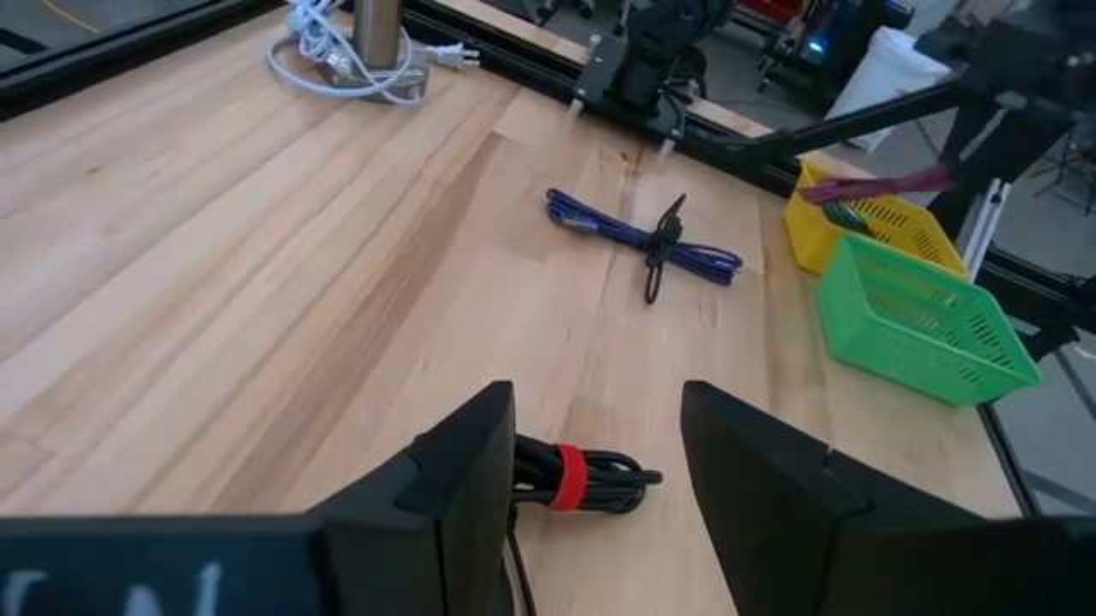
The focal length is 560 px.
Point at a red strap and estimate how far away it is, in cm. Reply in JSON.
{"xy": [576, 473], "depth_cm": 25.9}
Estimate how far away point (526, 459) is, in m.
0.25
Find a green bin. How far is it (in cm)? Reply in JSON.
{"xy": [934, 319], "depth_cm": 50.7}
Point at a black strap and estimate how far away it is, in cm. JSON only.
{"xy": [663, 238], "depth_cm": 45.5}
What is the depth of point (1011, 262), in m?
0.65
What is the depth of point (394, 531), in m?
0.05
